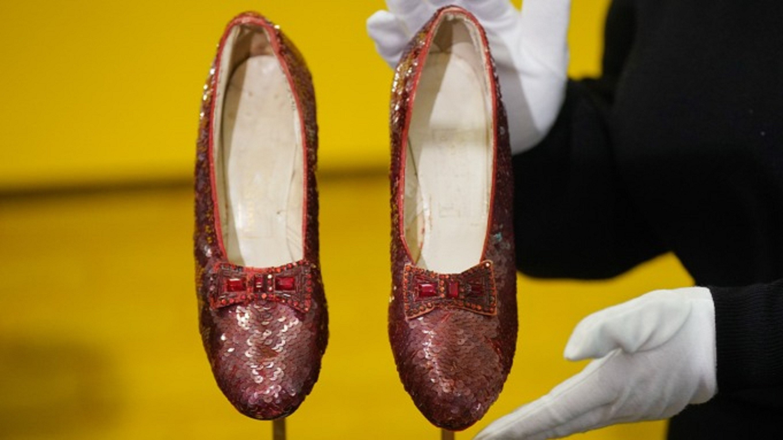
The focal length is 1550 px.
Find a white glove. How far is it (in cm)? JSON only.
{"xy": [628, 367], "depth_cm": 88.4}
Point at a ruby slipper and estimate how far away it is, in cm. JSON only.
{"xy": [451, 222], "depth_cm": 92.6}
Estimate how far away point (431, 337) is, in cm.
82.9
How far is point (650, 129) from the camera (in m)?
1.048
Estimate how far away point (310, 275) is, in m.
0.858
